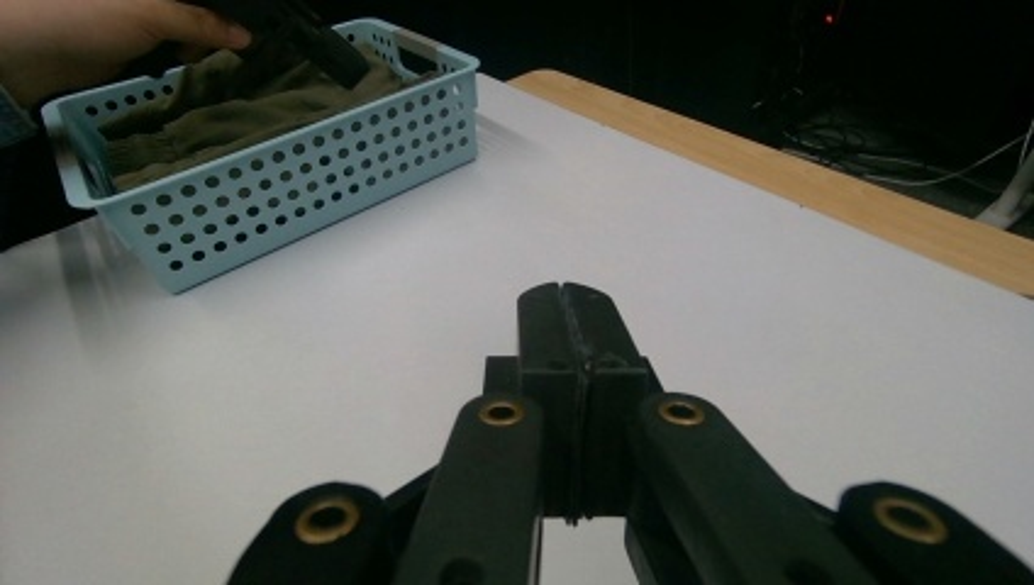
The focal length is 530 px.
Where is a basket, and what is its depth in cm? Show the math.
Position in the image: (213, 215)
Opposite edges: (74, 206), (473, 101)
Size in the image = sqrt((473 - 74)**2 + (206 - 101)**2) = 413 px
Actual size ~ 27.8 cm
Distance = focal length * actual size / size in the image = 530 * 27.8 / 413 = 35.7 cm
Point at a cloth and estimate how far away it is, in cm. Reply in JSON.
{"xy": [242, 101], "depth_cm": 46.4}
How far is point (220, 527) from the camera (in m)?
0.248
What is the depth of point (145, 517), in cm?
25.4
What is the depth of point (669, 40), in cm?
153.0
